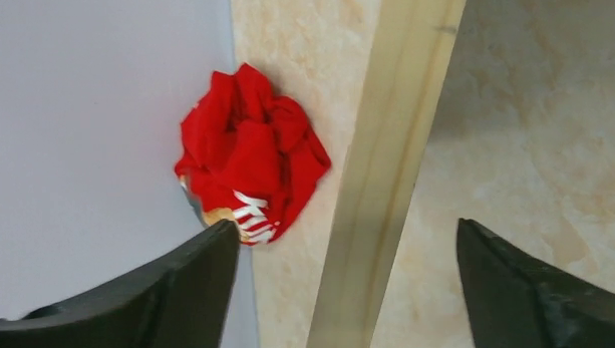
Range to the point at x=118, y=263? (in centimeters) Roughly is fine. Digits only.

59

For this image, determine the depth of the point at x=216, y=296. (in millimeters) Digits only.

127

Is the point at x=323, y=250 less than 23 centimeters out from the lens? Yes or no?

no

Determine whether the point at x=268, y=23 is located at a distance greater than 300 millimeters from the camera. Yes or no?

yes

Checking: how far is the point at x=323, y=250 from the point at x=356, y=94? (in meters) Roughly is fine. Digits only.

0.19

